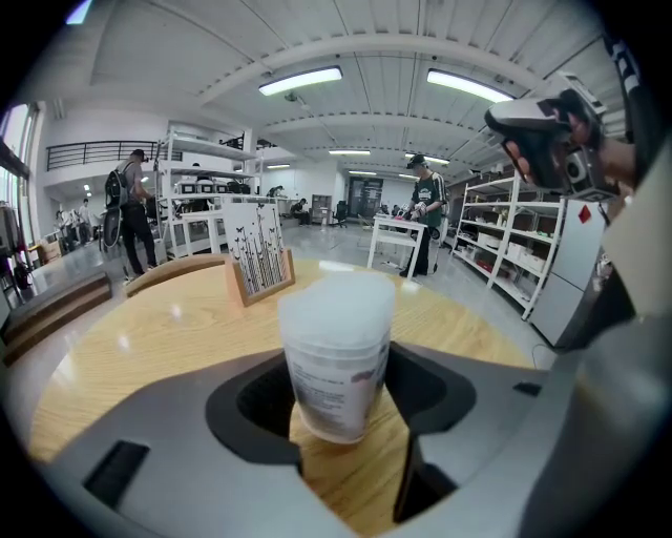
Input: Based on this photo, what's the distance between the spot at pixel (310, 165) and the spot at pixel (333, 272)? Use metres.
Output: 6.169m
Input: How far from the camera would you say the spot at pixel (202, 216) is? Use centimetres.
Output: 143.0cm
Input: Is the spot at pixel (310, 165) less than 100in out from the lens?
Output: No
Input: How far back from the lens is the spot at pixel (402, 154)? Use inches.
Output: 169.1in
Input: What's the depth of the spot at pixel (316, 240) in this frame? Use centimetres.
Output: 389.2cm
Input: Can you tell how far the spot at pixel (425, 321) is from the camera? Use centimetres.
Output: 21.2cm
